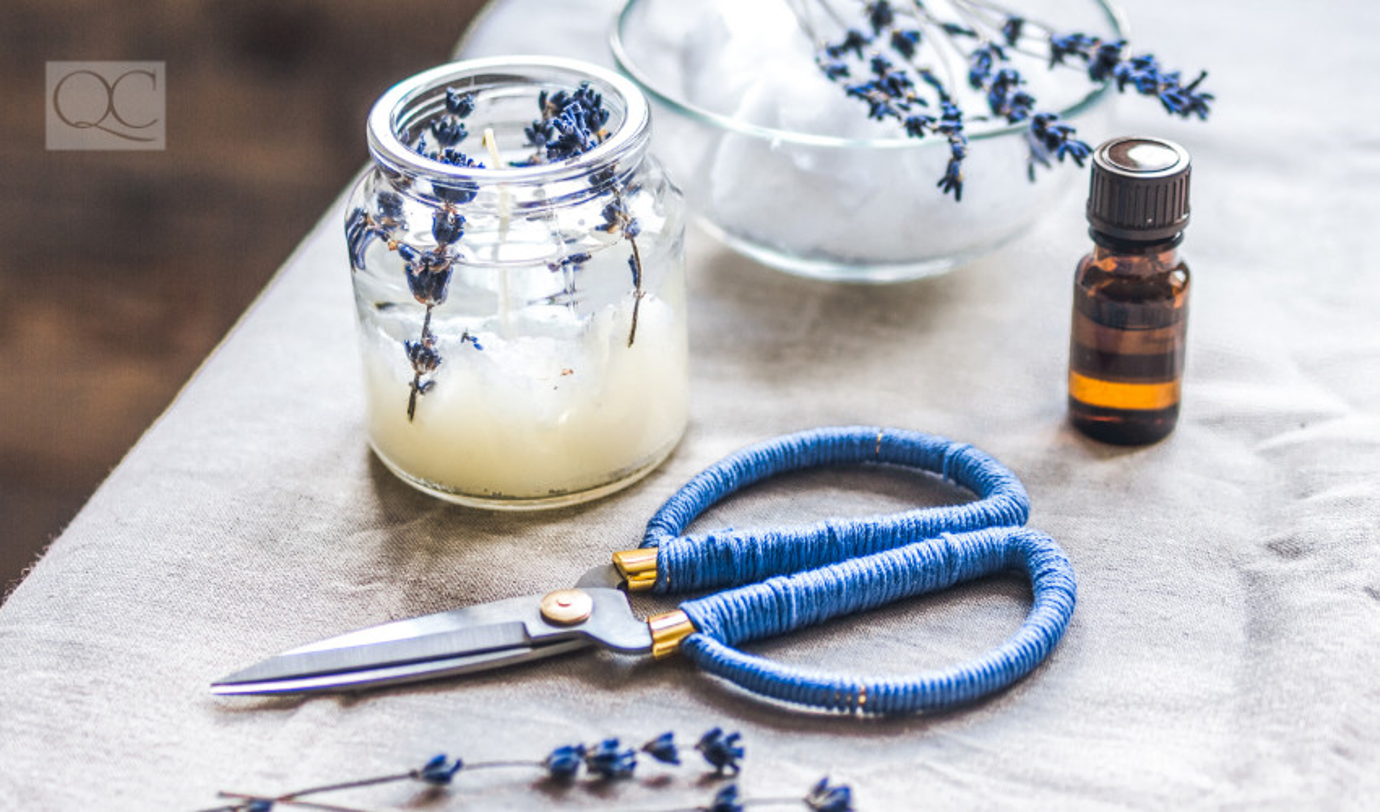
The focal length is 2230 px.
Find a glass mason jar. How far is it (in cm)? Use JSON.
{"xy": [518, 285], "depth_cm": 44.3}
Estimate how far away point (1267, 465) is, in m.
0.469
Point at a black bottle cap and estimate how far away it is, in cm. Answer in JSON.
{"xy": [1138, 189], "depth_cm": 44.4}
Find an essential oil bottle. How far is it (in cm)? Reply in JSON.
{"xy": [1130, 296], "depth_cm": 46.1}
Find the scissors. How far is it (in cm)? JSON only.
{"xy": [750, 595], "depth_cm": 42.1}
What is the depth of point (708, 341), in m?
0.518
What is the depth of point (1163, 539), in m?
0.449
